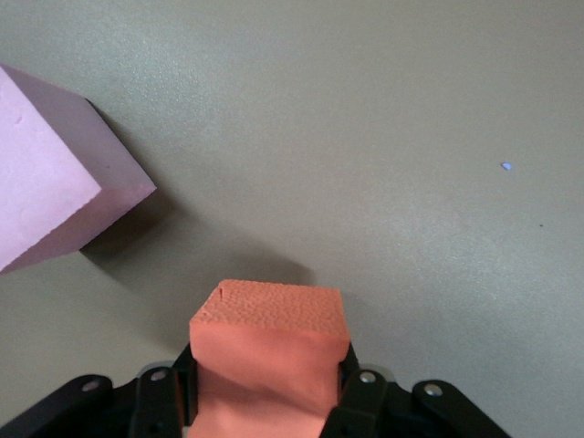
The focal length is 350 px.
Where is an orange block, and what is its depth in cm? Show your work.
Position in the image: (270, 341)
Edge pixels: (196, 358), (341, 360)
Span in the image = √((341 − 196)² + (360 − 358)²) = 145 px
Physical span ≈ 5.2 cm
Distance from the camera = focal length × physical span ÷ span in the image = 350 × 5.2 ÷ 145 = 12.6 cm
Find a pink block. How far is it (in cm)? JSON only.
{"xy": [71, 180], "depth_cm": 13.9}
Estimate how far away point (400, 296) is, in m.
0.20
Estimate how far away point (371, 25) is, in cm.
18.9
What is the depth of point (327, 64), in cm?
19.1
